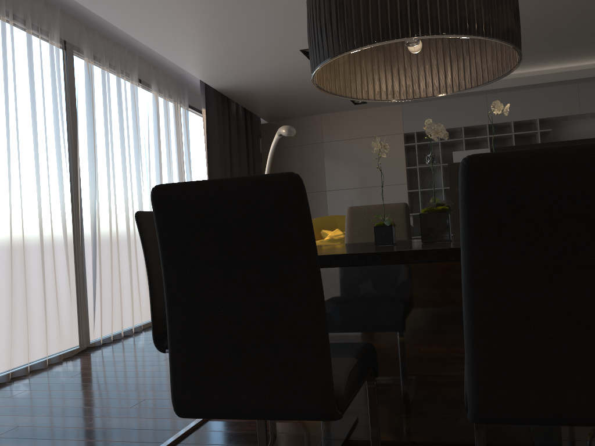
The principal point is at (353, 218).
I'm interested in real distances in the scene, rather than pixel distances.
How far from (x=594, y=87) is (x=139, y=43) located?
5.34 meters

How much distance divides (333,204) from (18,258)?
4333mm

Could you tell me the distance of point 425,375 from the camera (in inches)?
75.7

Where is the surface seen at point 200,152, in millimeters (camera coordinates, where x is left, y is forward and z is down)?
(1980, 6619, -848)

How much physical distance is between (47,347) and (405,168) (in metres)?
4.76

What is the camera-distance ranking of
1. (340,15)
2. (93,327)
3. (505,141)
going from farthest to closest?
(505,141) → (93,327) → (340,15)

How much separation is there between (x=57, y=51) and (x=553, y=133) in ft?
19.2

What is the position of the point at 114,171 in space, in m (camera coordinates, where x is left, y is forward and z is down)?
(2.13, 4.55, -0.42)

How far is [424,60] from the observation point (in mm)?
1842

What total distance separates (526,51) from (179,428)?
5.24m

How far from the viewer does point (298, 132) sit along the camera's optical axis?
7.45 metres

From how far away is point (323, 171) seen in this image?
7.30m

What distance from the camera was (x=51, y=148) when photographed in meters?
3.81

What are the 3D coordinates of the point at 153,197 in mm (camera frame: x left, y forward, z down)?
(457, 1166, -46)

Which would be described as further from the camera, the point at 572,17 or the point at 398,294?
the point at 572,17

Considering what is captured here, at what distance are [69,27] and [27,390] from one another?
9.15 ft

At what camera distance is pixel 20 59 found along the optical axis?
357 cm

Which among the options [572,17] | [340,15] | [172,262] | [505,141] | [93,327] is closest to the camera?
[172,262]

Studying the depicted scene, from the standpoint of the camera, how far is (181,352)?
1204 mm

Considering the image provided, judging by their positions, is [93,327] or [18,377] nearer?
[18,377]

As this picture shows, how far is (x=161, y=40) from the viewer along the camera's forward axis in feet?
13.9

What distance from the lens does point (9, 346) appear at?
10.7ft

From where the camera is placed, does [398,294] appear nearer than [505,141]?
Yes
